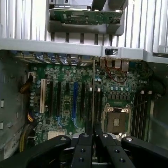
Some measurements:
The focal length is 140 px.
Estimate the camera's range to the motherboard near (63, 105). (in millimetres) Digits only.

360

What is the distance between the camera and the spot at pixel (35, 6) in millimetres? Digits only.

361

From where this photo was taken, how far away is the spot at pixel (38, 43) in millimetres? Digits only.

202

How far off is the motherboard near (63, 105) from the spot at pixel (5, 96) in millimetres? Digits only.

151

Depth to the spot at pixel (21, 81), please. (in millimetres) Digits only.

313

